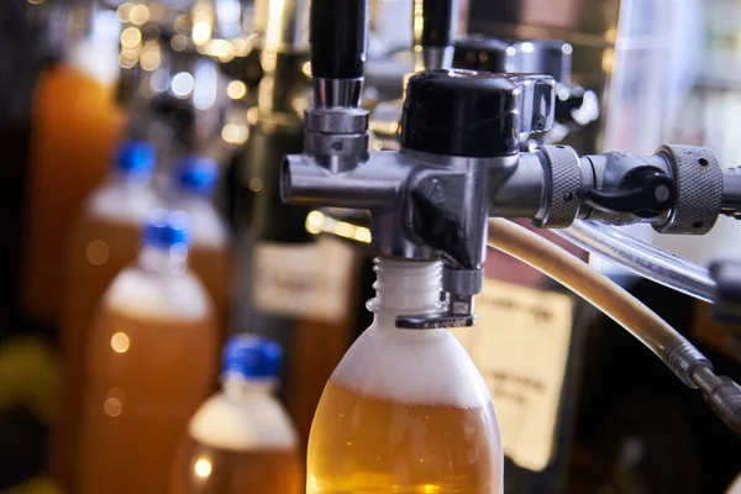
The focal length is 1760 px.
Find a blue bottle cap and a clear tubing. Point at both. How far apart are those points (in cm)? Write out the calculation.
Blue bottle cap: pixel (252, 357), depth ≈ 95.7 cm
Clear tubing: pixel (599, 295), depth ≈ 70.6 cm
Gap across the image ≈ 16.1 cm
Depth gap = 95.7 - 70.6 = 25.1 cm
Straight-line distance = √(gap across the image² + depth gap²) = √(16.1² + 25.1²) = 29.8 cm
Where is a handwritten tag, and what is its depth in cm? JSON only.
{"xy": [521, 364], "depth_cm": 88.1}
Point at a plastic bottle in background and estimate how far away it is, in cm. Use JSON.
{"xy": [92, 277], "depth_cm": 143.1}
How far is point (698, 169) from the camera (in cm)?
65.0
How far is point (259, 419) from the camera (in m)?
0.971
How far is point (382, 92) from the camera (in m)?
0.866
